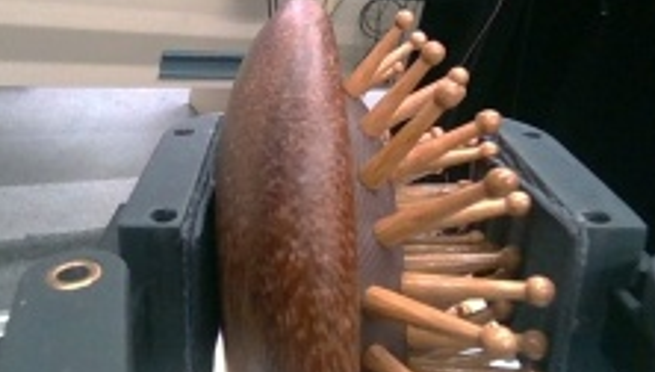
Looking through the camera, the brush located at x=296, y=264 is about 7.3 centimeters away.
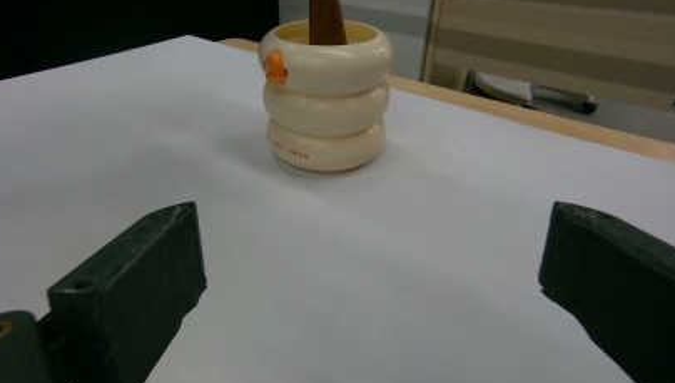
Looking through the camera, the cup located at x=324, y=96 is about 25.5 centimeters away.
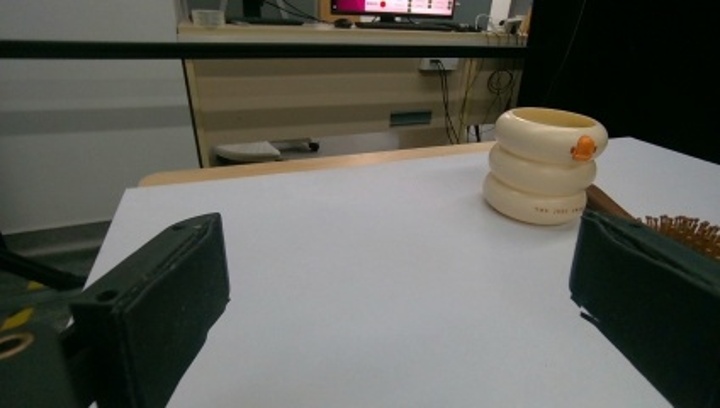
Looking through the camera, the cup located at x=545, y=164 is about 34.0 centimeters away.
